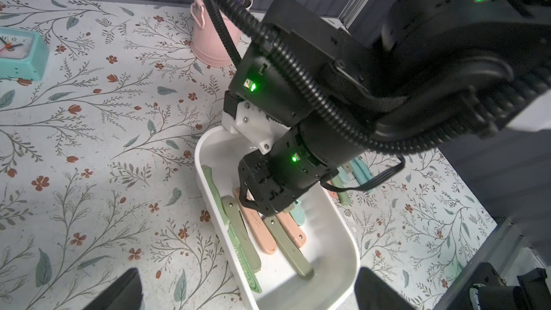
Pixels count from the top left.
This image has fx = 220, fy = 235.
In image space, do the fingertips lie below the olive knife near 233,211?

yes

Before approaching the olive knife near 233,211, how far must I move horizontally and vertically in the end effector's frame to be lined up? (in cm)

1.9 cm left, 12.0 cm down

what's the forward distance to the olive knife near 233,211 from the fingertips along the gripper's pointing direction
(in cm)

18.1 cm

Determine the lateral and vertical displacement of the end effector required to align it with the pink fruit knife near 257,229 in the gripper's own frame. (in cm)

1.6 cm right, 14.1 cm down

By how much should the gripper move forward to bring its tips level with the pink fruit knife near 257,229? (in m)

0.170 m

